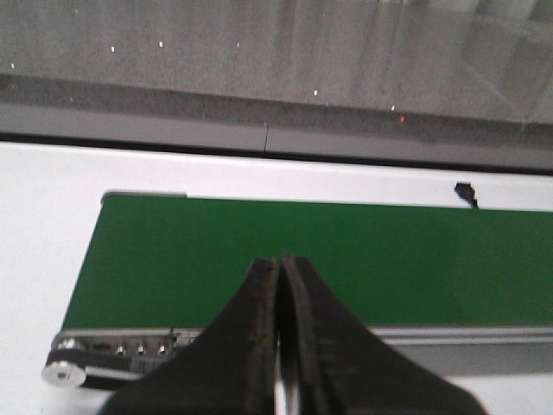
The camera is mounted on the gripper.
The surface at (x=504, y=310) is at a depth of 36.3 centimetres.
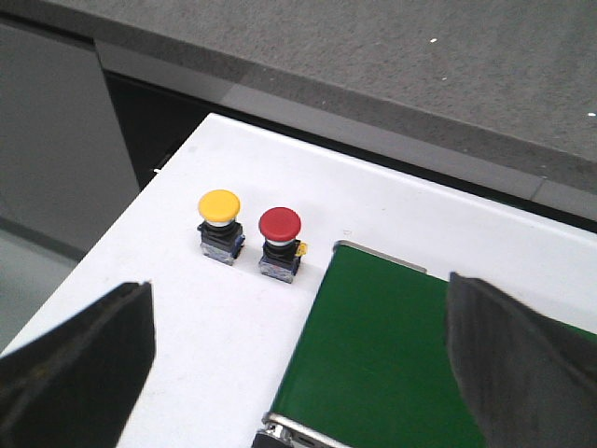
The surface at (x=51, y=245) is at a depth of 130.4 centimetres.
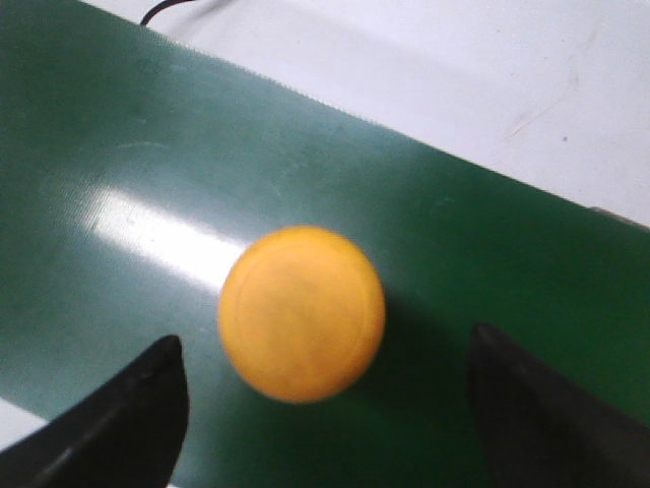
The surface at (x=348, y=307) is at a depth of 11.4 centimetres.
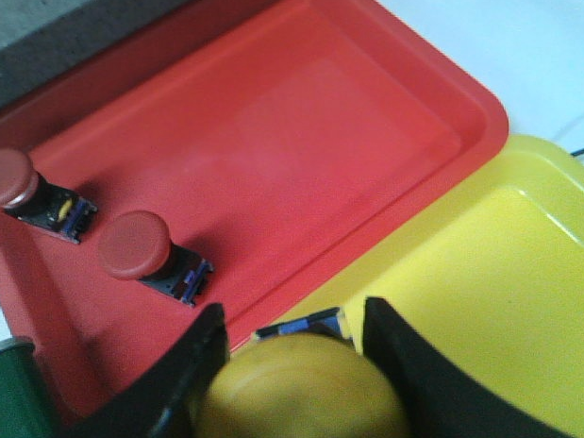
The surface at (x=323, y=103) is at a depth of 35.3 centimetres.
